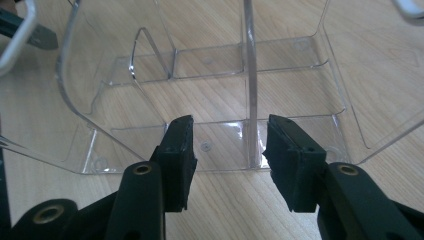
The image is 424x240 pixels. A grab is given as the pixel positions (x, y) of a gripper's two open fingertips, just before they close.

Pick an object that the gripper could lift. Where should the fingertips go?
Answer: [[62, 115], [83, 98]]

